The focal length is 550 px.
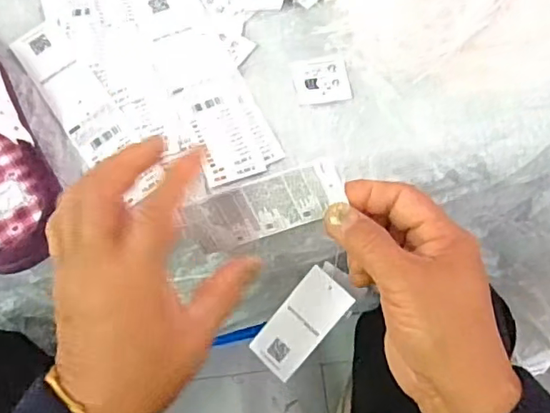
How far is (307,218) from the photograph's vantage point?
12.81 inches

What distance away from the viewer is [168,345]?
285mm

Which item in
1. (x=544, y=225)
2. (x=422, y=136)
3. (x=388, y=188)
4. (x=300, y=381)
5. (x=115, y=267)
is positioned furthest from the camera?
(x=300, y=381)

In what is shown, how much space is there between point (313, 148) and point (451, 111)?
0.109m

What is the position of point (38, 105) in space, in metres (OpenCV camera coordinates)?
(-0.190, -0.081, 0.444)

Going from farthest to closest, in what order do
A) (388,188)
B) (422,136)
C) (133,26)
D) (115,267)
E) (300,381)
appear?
(300,381) > (133,26) > (422,136) > (388,188) > (115,267)

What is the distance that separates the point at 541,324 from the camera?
2.025 ft

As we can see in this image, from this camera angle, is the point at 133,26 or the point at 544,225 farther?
the point at 544,225

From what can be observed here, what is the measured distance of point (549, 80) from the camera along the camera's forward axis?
1.392ft

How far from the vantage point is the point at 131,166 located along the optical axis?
0.290 metres

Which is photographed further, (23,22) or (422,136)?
(23,22)

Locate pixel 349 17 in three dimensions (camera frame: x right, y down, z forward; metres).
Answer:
(0.060, -0.153, 0.448)

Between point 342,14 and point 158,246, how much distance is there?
271 mm

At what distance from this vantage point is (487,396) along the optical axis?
27.0 cm

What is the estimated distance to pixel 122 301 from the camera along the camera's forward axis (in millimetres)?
274

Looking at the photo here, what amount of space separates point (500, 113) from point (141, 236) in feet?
0.955

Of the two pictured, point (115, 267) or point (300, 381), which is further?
point (300, 381)

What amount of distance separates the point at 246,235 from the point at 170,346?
0.083 m

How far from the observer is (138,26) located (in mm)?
466

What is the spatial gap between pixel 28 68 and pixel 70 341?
0.264 m

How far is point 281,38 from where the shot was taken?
1.502 ft

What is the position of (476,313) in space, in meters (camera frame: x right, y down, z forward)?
(0.103, 0.054, 0.282)

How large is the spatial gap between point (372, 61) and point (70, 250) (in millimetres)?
273
